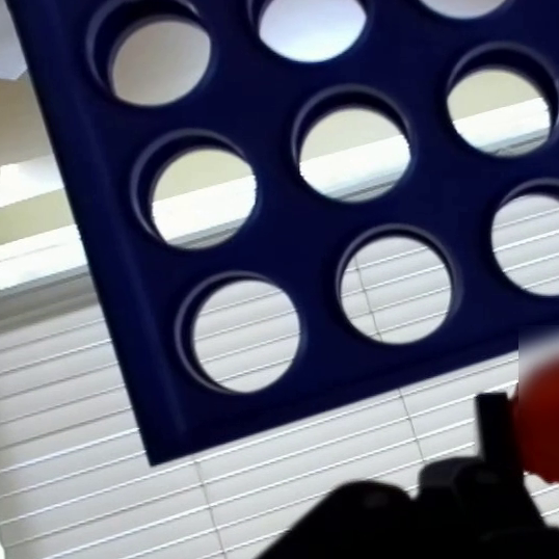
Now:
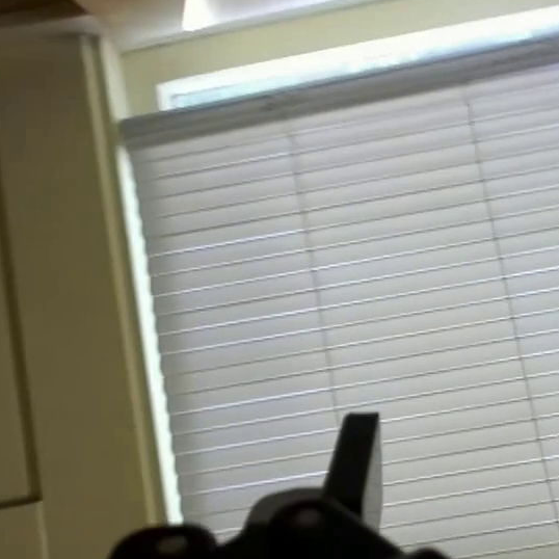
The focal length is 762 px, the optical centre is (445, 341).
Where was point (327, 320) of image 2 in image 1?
[222, 518]
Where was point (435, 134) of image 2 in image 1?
hidden
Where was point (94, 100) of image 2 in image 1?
out of view
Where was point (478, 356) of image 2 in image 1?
hidden
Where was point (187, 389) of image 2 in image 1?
out of view
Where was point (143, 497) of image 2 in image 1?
out of view
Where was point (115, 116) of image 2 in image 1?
out of view
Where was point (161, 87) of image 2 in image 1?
out of view
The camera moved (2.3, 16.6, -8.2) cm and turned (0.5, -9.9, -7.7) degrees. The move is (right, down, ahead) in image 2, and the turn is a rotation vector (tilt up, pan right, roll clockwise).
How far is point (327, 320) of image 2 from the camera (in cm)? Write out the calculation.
In image 1: (222, 518)
Lens distortion: small
With the camera's turn undone = (222, 518) rotated by (-0.5, 9.9, 7.7) degrees = (338, 497)
Parallax in y = 497 − 320 = 177 px
Pixels from centre = 497 − 341 = 156 px
Depth = (focal length × move down − pixels from centre × move ahead) / parallax = (762 × 16.6 − 156 × (-8.2)) / 177 = (12649.2 − (-1279.2)) / 177 = 13928.4 / 177 = 78.7 cm
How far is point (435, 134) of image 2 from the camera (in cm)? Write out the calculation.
In image 1: hidden, so can't triangulate
Depth ≈ 79.2 cm
